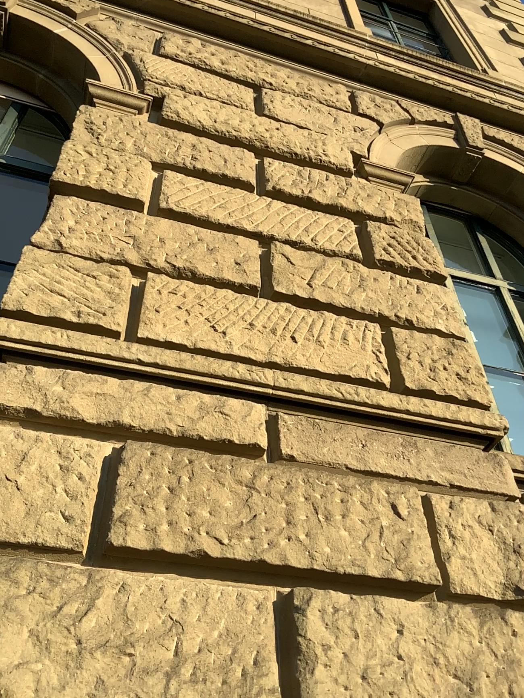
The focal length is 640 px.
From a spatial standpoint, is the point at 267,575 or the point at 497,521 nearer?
the point at 267,575

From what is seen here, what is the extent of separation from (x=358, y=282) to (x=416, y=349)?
1.75 ft

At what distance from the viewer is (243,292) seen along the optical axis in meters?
3.32

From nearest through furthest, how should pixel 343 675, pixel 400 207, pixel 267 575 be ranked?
pixel 343 675
pixel 267 575
pixel 400 207

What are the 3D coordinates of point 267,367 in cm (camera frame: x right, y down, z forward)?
(3, 9, 301)

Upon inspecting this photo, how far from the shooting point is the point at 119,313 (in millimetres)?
2957

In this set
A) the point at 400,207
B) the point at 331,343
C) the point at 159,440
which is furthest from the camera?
the point at 400,207

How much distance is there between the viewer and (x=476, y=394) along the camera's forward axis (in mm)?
3288

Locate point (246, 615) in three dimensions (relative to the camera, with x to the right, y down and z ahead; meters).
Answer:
(-0.05, 0.89, 2.17)

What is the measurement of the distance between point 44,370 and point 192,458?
701 millimetres

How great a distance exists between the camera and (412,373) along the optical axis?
327 cm

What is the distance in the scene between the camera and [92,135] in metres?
3.94

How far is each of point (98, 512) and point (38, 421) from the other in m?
0.48

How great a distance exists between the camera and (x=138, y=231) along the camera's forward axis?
3405 mm

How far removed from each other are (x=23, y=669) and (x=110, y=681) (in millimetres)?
245

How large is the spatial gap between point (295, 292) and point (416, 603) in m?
1.68

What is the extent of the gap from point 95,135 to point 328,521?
2.78 metres

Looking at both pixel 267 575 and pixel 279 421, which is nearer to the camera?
pixel 267 575

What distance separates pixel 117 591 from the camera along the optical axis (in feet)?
6.79

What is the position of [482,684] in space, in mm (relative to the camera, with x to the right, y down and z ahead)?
(754, 1148, 2225)

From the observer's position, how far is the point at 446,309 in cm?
374

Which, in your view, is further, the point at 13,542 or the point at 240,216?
the point at 240,216

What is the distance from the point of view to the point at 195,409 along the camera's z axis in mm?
2668
